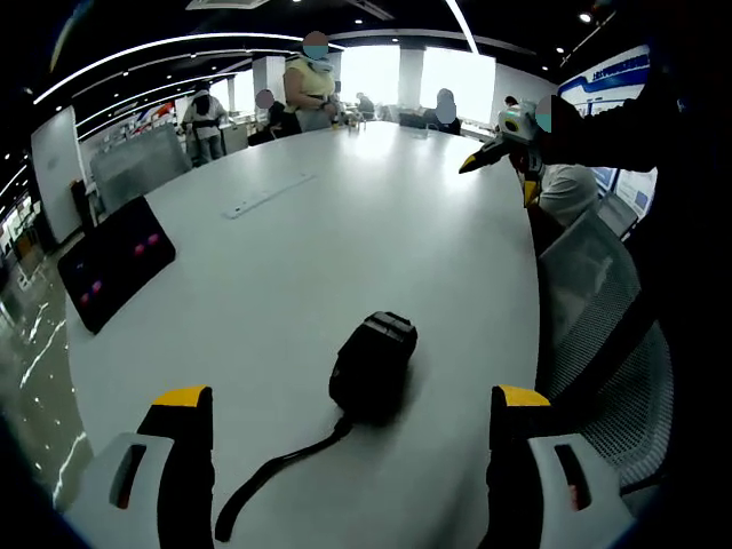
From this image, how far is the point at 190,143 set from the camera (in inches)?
74.04

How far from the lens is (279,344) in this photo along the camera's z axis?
24.6 cm

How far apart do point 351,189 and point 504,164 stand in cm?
100.3

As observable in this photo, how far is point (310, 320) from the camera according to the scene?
0.27m

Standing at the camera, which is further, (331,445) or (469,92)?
(469,92)

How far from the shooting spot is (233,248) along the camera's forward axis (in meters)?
0.37

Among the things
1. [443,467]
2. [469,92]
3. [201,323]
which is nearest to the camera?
[443,467]

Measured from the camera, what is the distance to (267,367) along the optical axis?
0.23m

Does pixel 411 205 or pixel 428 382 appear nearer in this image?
pixel 428 382

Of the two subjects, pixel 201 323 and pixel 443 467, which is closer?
pixel 443 467

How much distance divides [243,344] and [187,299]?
0.426ft

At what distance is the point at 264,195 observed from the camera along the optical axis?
0.52 meters

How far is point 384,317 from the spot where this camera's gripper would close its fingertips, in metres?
0.07

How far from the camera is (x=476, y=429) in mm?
183

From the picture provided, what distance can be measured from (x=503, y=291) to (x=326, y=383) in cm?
28.5

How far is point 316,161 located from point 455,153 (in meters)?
0.71

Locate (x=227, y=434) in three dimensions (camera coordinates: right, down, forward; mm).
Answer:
(-123, 146, 166)

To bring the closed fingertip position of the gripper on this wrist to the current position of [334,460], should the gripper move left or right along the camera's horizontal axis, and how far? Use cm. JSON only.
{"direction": "left", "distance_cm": 2.4}

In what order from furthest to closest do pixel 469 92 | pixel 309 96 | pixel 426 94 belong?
pixel 426 94 → pixel 469 92 → pixel 309 96

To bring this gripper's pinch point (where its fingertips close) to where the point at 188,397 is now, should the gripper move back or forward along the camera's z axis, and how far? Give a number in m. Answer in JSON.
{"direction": "back", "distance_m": 0.038}

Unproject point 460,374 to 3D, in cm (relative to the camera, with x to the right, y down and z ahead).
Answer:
(10.8, 10.3, 22.8)

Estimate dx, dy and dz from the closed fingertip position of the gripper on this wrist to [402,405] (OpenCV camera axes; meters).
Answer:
(0.037, 0.062, 0.088)

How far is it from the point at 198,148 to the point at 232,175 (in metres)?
2.17

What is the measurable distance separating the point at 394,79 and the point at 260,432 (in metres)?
6.35

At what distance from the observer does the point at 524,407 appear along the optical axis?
72 millimetres

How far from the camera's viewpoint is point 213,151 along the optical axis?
2096 mm

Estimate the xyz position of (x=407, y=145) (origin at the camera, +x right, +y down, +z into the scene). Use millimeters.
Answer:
(231, -625, 1006)
